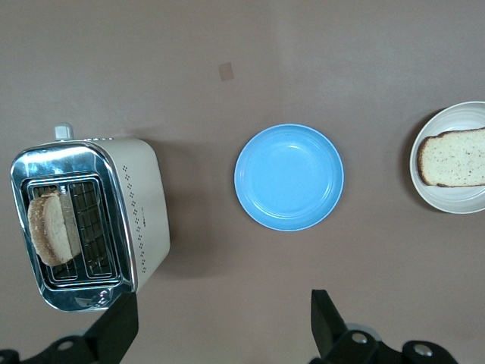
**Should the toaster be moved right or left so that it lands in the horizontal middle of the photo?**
right

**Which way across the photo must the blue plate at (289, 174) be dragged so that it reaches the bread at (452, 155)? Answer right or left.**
right

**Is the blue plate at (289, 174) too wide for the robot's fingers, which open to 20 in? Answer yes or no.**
no

